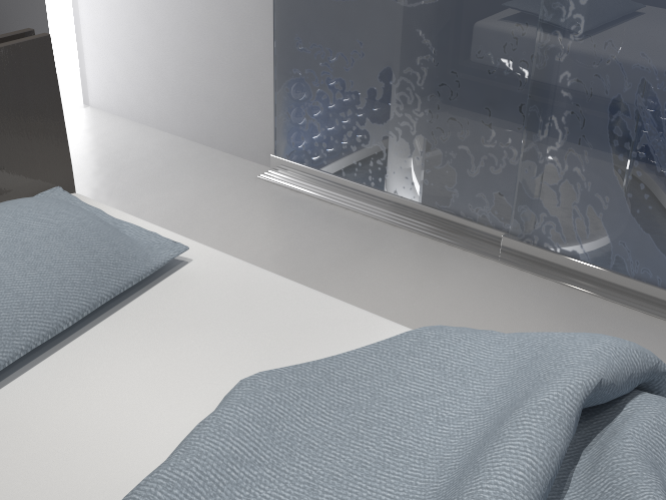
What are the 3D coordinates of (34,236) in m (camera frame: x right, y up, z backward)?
(-0.61, 0.03, -1.86)

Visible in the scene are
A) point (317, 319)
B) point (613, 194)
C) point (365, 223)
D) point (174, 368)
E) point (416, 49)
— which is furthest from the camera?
point (365, 223)

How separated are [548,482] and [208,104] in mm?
2633

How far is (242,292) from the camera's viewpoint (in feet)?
6.45

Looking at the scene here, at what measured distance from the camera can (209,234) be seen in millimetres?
3063

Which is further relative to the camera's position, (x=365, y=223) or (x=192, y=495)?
(x=365, y=223)

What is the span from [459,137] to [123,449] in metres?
1.76

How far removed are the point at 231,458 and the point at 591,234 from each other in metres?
1.70

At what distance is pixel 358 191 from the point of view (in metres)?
3.29

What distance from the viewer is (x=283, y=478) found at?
1.43m

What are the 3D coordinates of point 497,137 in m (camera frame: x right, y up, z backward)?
(0.53, 0.37, -2.86)

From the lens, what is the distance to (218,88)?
140 inches

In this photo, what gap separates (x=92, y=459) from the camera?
151cm

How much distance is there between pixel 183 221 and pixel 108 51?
1115mm

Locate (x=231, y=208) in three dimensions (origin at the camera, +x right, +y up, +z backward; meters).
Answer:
(-0.36, 0.15, -3.23)

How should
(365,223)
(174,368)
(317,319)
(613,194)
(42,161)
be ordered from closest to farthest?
(174,368) → (317,319) → (42,161) → (613,194) → (365,223)

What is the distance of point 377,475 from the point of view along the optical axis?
4.73ft

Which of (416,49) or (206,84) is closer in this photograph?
(416,49)

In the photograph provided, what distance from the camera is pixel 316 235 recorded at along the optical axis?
308 cm

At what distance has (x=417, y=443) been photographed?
1.51 meters

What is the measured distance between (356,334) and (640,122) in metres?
1.22

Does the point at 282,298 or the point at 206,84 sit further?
the point at 206,84

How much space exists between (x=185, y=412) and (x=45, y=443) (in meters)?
0.24
